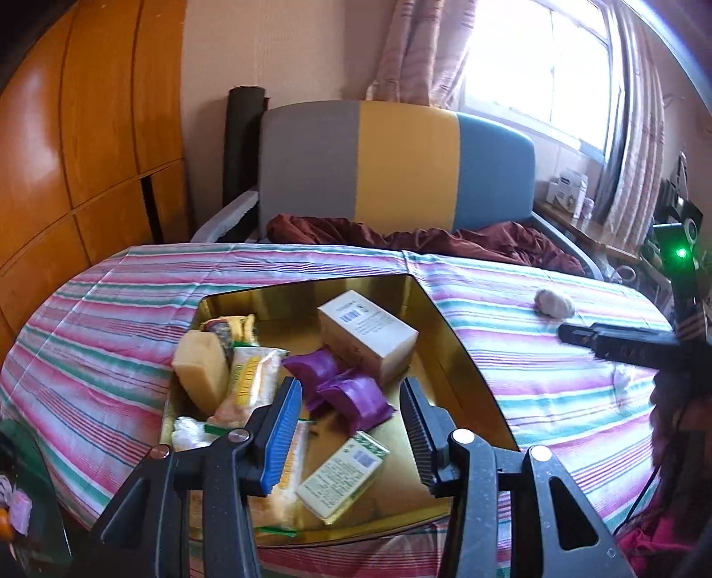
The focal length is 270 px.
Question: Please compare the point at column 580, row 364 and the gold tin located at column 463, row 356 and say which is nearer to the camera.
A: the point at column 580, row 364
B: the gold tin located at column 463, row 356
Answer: B

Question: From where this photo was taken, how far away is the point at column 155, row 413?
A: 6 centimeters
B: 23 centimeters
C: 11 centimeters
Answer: B

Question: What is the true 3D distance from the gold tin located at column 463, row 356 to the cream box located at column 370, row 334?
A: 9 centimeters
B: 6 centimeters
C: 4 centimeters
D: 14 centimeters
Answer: A

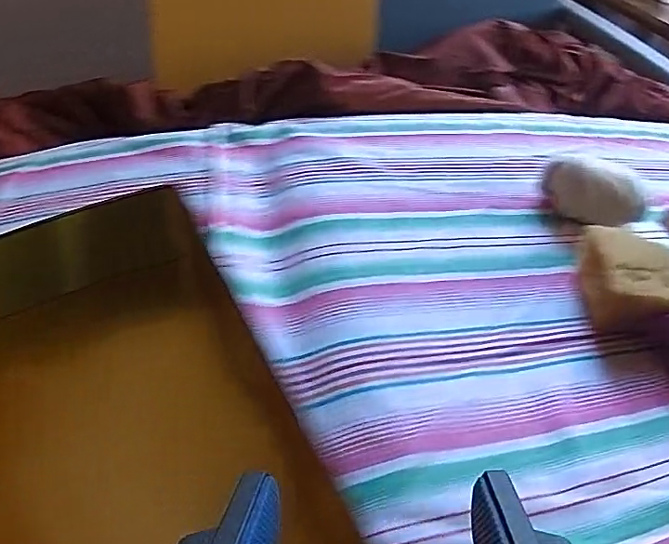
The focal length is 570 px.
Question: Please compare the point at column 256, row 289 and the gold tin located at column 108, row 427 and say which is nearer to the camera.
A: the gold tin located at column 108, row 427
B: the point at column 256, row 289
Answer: A

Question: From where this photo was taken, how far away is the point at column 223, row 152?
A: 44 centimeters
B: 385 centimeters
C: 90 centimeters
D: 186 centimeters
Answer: A

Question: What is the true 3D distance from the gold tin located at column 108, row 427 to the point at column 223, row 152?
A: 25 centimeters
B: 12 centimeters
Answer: A

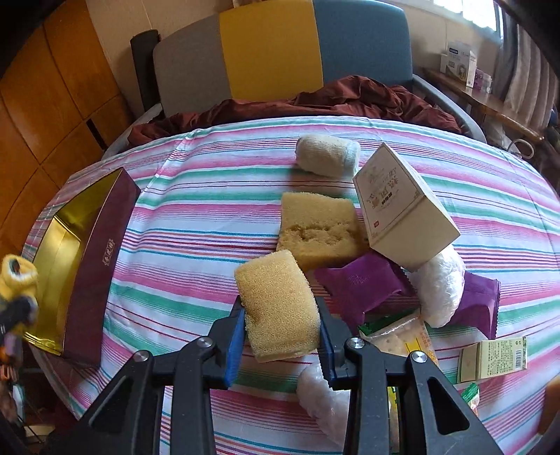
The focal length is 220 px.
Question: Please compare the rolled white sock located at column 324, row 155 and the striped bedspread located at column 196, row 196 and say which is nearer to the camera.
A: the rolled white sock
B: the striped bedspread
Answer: A

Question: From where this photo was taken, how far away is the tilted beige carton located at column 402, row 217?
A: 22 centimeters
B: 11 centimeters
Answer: B

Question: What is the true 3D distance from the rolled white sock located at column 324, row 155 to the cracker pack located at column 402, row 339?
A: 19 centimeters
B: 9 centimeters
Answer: A

